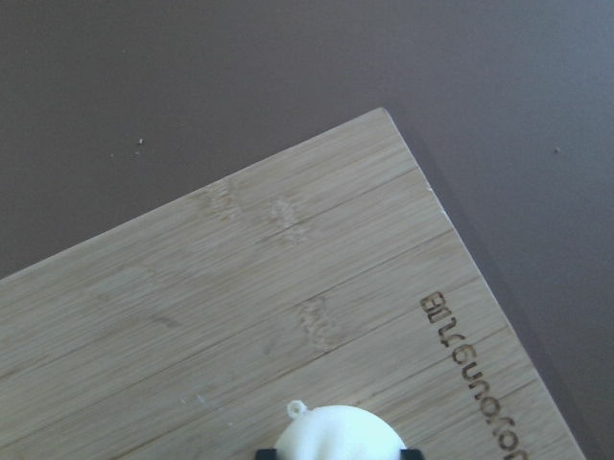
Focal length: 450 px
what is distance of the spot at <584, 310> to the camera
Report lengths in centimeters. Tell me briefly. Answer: Maybe 20.0 centimeters.
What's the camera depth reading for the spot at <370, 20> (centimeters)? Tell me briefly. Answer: Looks like 23.5 centimeters.
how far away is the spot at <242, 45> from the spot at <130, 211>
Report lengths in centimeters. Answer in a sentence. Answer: It's about 10.3 centimeters.
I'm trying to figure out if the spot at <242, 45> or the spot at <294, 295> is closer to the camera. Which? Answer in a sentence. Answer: It looks like the spot at <294, 295> is nearer.
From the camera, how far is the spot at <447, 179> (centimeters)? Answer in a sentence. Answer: It's about 21.4 centimeters away.
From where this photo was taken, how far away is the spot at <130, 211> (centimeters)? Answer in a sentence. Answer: I'd estimate 21.1 centimeters.
